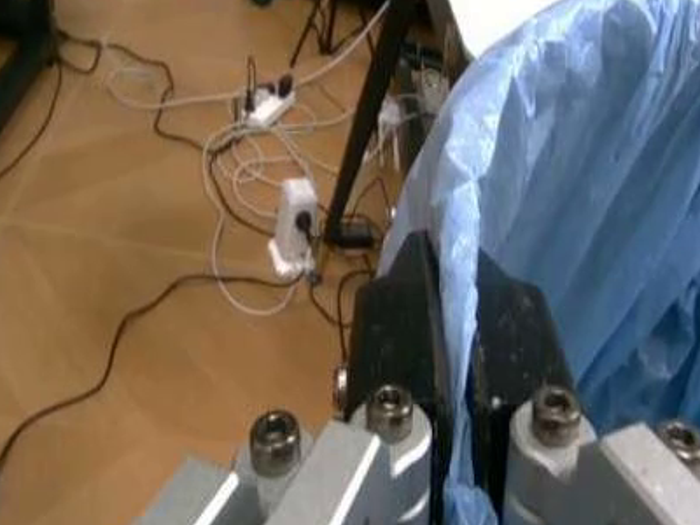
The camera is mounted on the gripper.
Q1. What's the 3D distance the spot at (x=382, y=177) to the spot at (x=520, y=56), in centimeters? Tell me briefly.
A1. The real-world distance between the spot at (x=382, y=177) and the spot at (x=520, y=56) is approximately 156.1 centimeters.

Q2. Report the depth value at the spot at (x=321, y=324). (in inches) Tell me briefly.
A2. Looking through the camera, the spot at (x=321, y=324) is about 50.5 inches away.

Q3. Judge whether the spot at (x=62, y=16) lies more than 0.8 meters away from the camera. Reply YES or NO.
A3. YES

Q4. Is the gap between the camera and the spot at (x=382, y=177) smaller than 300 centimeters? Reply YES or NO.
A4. YES

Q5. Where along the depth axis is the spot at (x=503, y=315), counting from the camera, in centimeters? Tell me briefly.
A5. The range from the camera to the spot at (x=503, y=315) is 9.2 centimeters.

